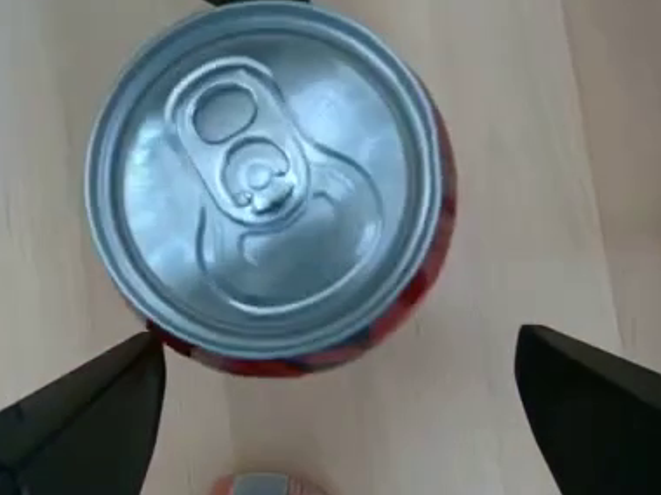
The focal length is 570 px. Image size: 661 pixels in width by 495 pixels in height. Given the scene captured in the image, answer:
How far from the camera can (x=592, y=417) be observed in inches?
3.41

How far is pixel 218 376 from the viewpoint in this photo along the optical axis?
0.668 ft

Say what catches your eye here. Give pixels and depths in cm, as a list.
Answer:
- upright red can (265, 184): 8.6 cm

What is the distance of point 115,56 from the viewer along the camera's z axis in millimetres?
214

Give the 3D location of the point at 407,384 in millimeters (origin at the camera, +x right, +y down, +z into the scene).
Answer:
(27, 49, 204)

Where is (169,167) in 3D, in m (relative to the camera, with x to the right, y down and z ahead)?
(-0.026, -0.013, 0.089)

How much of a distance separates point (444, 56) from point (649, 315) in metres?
0.117

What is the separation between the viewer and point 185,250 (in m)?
0.087

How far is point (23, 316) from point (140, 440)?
14.4cm

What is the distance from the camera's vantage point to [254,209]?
8.6 cm

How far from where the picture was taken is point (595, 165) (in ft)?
0.689

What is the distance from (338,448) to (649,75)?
17.4 centimetres

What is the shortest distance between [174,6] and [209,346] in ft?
0.576

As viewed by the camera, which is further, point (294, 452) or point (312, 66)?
point (294, 452)

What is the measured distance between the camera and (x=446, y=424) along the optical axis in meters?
0.203

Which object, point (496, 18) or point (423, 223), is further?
point (496, 18)

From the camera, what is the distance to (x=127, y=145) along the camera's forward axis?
0.292 ft
